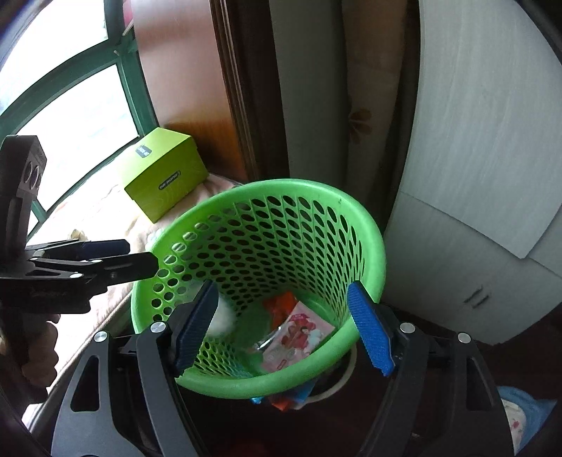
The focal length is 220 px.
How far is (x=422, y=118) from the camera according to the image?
28.2 centimetres

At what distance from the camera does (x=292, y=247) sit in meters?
0.352

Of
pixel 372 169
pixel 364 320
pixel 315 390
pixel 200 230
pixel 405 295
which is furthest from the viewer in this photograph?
pixel 405 295

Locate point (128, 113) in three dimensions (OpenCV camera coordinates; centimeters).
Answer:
(-66.1, -48.6, 65.6)

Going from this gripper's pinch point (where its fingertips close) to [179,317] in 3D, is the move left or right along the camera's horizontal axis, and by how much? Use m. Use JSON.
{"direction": "left", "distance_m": 0.044}

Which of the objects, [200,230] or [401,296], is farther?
[401,296]

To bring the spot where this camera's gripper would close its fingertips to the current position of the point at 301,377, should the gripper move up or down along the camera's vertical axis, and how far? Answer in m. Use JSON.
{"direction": "down", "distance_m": 0.056}

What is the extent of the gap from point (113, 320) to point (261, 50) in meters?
0.421

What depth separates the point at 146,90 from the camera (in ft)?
2.069

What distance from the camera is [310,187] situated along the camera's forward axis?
0.271m

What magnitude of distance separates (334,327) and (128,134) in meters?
1.021

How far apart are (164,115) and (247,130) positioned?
0.253 m

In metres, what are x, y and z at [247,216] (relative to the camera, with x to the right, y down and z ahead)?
(-0.053, -0.016, 0.326)

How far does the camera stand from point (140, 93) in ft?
2.025

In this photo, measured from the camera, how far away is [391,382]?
4.8 centimetres

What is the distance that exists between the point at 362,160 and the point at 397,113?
16.3 cm

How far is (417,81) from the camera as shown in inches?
12.53

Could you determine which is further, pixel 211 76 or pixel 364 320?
pixel 211 76

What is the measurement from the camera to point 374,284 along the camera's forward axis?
0.148 meters

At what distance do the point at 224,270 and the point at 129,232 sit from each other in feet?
0.614

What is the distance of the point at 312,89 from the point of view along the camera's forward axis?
1.162 ft

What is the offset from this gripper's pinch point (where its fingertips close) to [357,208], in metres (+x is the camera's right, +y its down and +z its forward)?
(0.077, -0.056, 0.088)

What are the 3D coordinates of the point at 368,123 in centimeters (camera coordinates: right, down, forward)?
(20.1, -24.2, 44.0)

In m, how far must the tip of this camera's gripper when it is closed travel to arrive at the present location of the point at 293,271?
0.259

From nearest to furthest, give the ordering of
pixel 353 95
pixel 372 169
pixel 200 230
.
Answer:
pixel 200 230 < pixel 353 95 < pixel 372 169

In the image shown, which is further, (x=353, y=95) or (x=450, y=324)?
(x=450, y=324)

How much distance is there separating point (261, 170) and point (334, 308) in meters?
0.264
